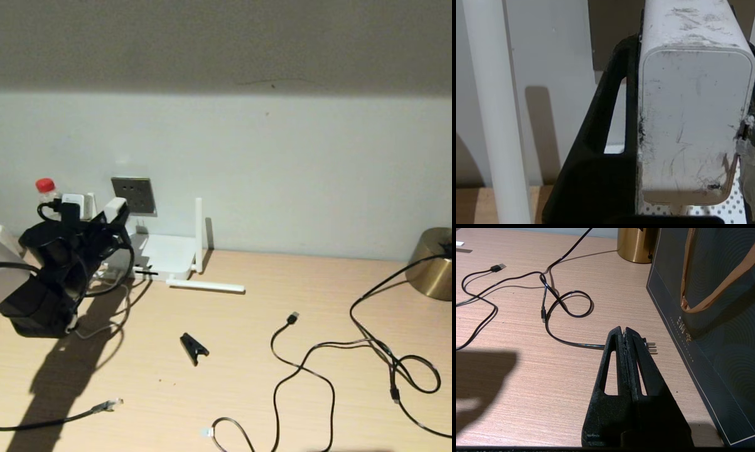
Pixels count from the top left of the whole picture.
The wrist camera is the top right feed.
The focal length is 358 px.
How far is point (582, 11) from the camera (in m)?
0.193
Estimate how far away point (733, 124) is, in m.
0.095
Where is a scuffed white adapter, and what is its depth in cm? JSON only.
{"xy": [695, 95], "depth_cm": 9.2}
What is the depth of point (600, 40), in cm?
19.3
